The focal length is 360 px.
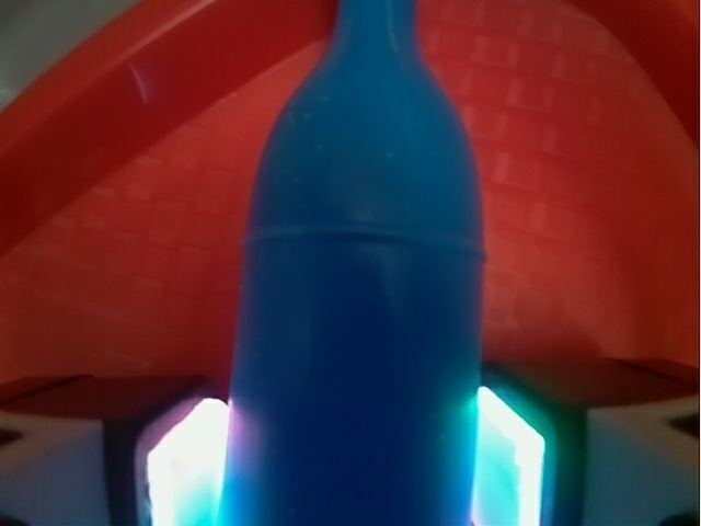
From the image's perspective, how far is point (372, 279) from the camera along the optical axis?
5.9cm
